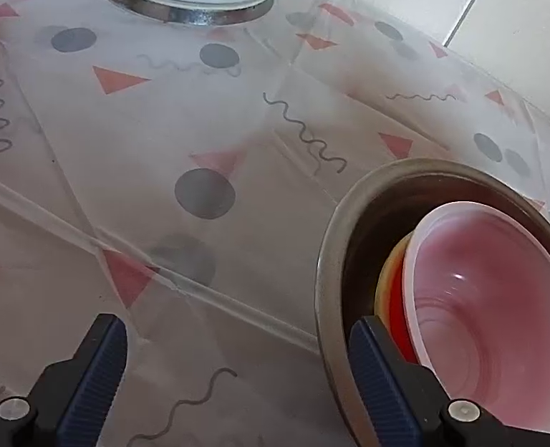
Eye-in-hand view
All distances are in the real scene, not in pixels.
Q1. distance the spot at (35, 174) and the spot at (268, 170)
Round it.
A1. The vector from the spot at (35, 174) to the spot at (268, 170) has a length of 5 in.

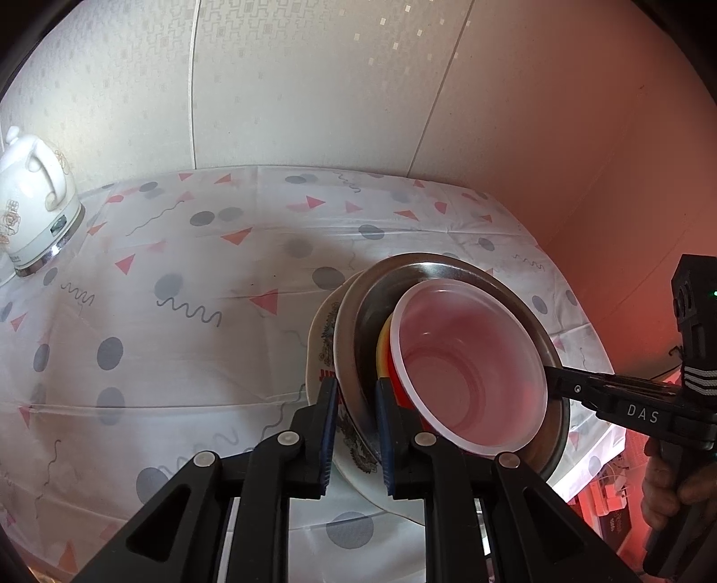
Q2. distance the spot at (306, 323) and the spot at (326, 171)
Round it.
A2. The vector from the spot at (306, 323) to the spot at (326, 171) has a length of 11 in.

